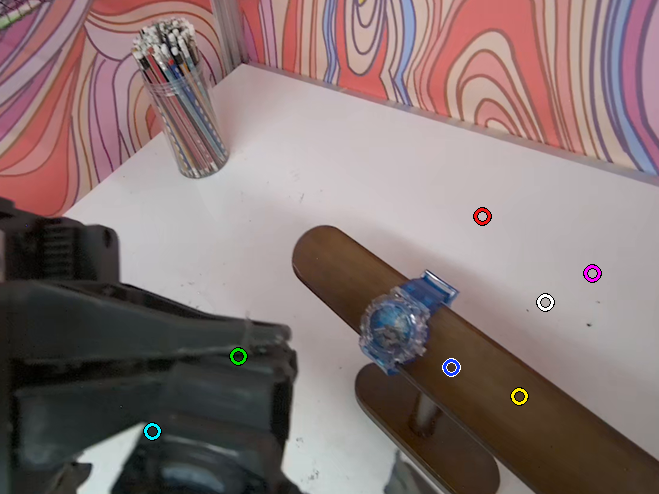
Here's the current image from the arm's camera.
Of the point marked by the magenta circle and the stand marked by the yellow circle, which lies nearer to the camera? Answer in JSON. {"value": "stand marked by the yellow circle"}
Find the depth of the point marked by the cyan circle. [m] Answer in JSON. {"value_m": 0.094}
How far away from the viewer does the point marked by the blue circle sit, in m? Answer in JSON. {"value_m": 0.251}
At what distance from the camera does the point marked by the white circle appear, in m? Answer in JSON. {"value_m": 0.454}
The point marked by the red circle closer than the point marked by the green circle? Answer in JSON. {"value": false}
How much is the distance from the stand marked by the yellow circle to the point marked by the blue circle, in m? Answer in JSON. {"value_m": 0.034}
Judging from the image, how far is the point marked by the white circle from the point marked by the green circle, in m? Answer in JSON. {"value_m": 0.410}
